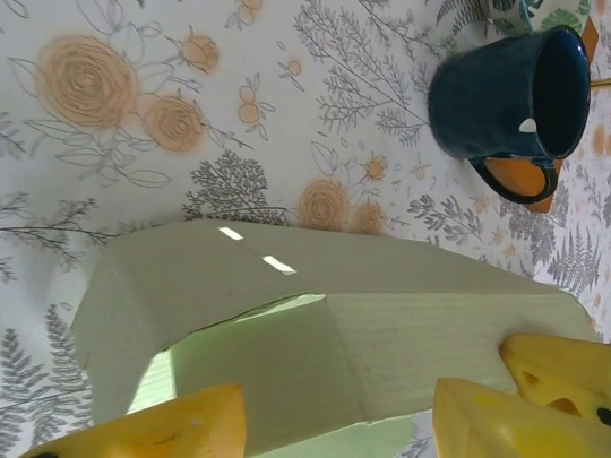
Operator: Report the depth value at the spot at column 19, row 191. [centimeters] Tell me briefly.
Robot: About 19.3 cm.
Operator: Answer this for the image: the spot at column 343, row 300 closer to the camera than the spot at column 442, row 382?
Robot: no
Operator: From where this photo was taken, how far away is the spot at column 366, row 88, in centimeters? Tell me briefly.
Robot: Approximately 30.0 cm.
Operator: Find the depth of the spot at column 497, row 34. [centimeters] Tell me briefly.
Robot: 38.4 cm from the camera.
